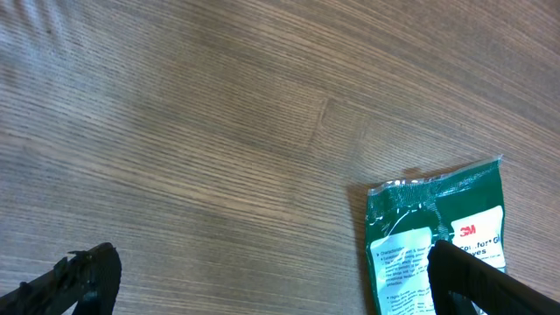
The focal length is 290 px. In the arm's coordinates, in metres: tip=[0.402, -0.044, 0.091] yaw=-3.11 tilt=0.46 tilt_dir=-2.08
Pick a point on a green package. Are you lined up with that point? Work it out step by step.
Green package: at (446, 206)
Where the gripper would land: (241, 197)
Offset right in the picture ≈ 0.162 m
Offset up in the picture ≈ -0.013 m
Picture right, in the arm's axes = (cos(yaw), sin(yaw)) = (cos(-3.11), sin(-3.11)) = (-1.000, -0.032)
Picture up, in the arm's axes = (-sin(yaw), cos(yaw)) = (0.032, -1.000)
Move = offset right · picture right + offset up · picture up = 0.162 · (-1.000, -0.032) + (-0.013) · (0.032, -1.000) = (-0.162, 0.008) m
Goal = tip + move = (0.402, -0.044) + (-0.162, 0.008) = (0.240, -0.036) m
Distance to move = √((-0.162)² + 0.008²) = 0.162 m
Lined up (within 0.02 m)? 0.162 ≥ 0.02, so no
